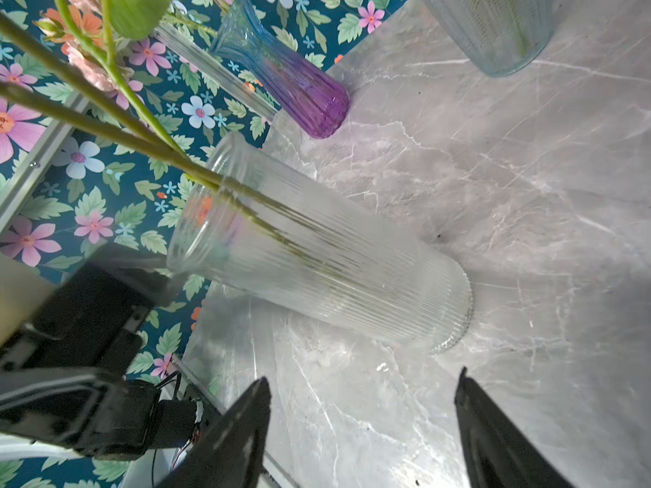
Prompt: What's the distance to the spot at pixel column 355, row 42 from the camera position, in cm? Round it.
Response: Approximately 63cm.

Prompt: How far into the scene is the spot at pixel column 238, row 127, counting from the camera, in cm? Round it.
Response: Approximately 91cm.

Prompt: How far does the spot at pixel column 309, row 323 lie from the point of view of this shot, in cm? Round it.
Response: Approximately 37cm.

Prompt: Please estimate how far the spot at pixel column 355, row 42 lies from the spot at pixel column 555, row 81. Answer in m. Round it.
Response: Approximately 0.53m.

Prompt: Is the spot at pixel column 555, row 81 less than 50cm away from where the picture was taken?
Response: Yes.

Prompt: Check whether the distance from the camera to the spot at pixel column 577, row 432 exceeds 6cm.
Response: Yes.

